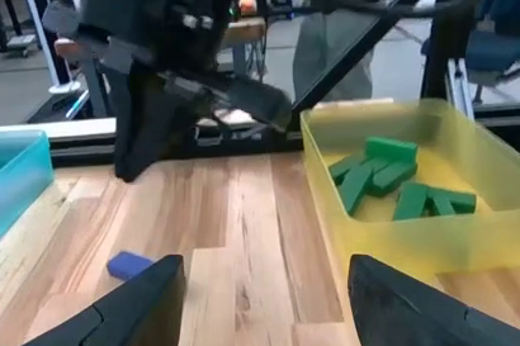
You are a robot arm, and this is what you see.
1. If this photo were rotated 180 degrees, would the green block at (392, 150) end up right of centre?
no
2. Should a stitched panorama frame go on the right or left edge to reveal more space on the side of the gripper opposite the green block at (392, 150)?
left
